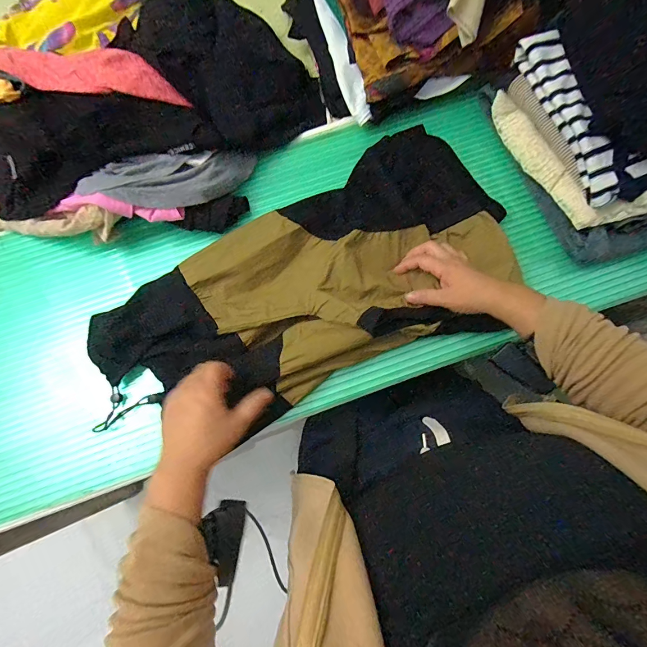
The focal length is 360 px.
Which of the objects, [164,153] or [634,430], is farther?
[164,153]

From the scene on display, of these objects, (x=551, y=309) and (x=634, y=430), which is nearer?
(x=634, y=430)

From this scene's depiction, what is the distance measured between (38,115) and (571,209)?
71.9 cm

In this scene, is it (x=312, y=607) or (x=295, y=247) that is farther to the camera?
(x=295, y=247)

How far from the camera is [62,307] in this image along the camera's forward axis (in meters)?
0.550

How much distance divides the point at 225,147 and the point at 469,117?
1.235 ft

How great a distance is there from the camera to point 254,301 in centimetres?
48.4

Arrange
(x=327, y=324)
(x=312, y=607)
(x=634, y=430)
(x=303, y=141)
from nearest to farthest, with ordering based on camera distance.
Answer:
(x=312, y=607), (x=634, y=430), (x=327, y=324), (x=303, y=141)

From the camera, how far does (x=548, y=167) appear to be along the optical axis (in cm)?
49.1

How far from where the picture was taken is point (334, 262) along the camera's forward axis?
486 mm

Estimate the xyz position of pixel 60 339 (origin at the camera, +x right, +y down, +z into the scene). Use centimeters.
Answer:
(-39.9, 2.4, 55.0)

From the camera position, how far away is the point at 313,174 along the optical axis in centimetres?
55.3

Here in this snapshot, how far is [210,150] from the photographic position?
1.695 ft

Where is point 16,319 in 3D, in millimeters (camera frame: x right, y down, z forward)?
(-453, -6, 535)

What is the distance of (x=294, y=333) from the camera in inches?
18.83

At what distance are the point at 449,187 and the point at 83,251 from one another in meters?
0.547

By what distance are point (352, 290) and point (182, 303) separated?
0.752 feet

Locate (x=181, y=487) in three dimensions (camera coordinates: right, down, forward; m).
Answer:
(-0.132, 0.152, 0.336)

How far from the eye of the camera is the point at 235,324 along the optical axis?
47.4cm

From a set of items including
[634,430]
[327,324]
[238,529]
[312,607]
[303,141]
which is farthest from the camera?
[303,141]

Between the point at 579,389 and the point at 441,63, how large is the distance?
464 mm

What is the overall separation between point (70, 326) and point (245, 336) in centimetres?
29.0

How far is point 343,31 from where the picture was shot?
21.66 inches
